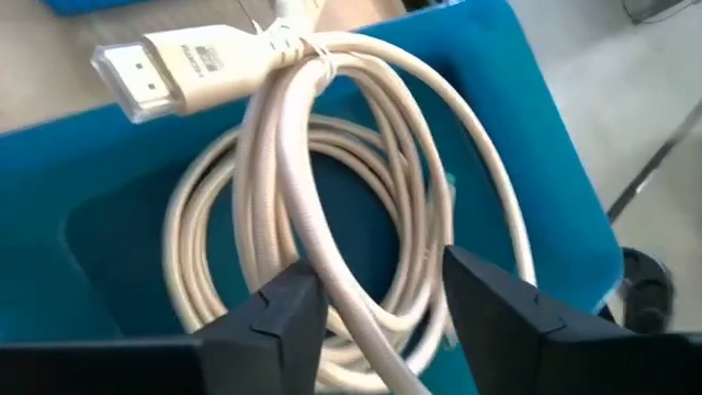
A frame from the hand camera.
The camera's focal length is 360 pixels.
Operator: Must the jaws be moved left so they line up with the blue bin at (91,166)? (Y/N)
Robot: Y
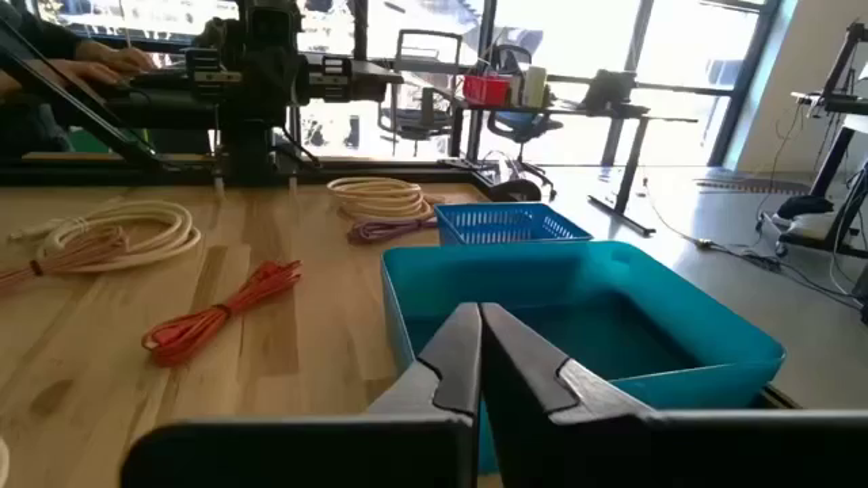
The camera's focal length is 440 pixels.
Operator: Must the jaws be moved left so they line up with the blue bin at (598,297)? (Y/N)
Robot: N
